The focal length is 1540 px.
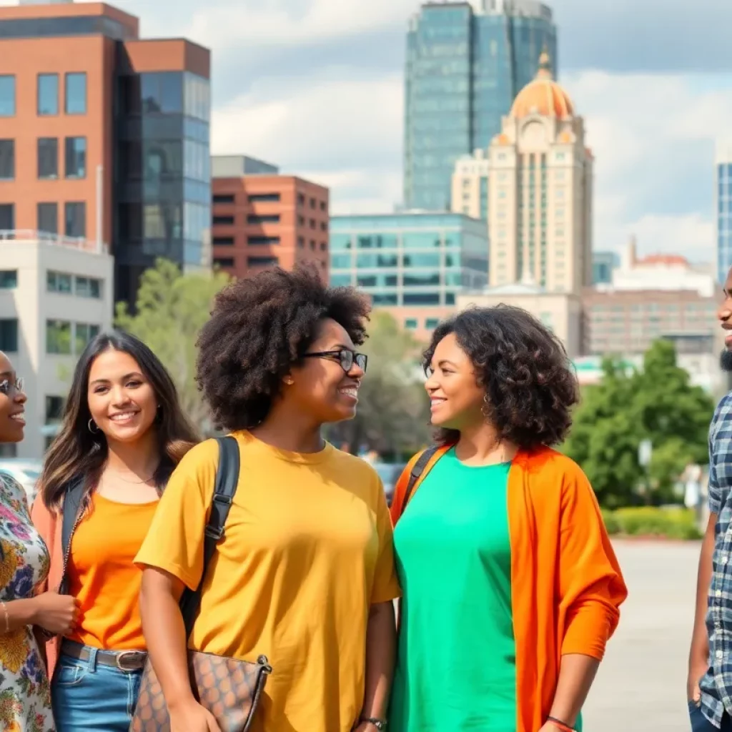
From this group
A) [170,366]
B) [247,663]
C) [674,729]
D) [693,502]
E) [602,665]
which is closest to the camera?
[247,663]

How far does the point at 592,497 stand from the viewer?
439 centimetres

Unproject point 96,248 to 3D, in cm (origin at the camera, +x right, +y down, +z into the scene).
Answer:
(-1377, -600, 7856)

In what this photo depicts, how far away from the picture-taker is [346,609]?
4281 mm

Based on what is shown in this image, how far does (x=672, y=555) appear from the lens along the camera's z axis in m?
27.0

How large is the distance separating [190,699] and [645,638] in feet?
36.2

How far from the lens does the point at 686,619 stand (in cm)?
1612

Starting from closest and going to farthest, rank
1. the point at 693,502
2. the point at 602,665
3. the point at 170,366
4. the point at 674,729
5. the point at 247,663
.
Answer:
the point at 247,663, the point at 674,729, the point at 602,665, the point at 693,502, the point at 170,366

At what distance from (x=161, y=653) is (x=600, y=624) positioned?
48.0 inches

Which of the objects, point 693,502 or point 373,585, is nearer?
point 373,585

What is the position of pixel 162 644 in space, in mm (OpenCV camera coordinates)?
(-538, 737, 4074)

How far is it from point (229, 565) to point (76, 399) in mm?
1094

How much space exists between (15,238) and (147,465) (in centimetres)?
7171

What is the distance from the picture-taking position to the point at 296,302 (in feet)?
14.6

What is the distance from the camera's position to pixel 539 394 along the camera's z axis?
14.9ft

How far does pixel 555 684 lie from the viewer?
4324 mm

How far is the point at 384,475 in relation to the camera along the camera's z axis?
118 ft

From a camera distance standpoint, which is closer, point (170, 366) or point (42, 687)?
point (42, 687)

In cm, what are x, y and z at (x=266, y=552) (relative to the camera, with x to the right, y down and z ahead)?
(-27, 50, 414)

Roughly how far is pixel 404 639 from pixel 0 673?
115cm

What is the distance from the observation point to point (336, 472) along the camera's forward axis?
14.4 ft

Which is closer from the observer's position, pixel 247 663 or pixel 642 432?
pixel 247 663

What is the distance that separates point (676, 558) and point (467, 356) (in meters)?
22.4
